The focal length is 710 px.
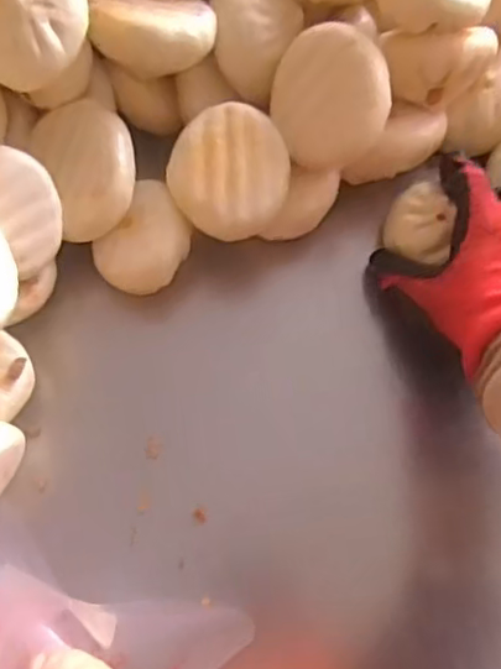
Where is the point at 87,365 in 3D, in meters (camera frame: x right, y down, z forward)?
(-0.131, 0.027, 0.569)

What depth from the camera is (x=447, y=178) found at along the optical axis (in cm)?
53.3

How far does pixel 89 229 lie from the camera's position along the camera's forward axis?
0.50m

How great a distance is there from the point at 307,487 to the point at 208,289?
184mm

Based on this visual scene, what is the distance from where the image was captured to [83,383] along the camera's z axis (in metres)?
0.57

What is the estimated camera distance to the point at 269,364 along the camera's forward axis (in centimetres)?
60.4

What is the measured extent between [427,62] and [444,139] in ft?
0.20

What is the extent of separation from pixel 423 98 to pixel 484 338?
17.5cm

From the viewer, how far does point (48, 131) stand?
515 millimetres

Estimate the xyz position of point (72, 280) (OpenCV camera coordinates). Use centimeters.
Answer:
(-13.8, -3.7, 55.9)

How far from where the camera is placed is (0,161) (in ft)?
1.51

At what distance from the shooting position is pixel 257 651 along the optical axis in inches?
22.18

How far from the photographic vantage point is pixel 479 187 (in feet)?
1.63

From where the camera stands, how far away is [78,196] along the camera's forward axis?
0.49m

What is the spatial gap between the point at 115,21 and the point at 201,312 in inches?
8.07

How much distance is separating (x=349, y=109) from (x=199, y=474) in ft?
0.96

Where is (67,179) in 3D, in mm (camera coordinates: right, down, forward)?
(-123, -97, 500)
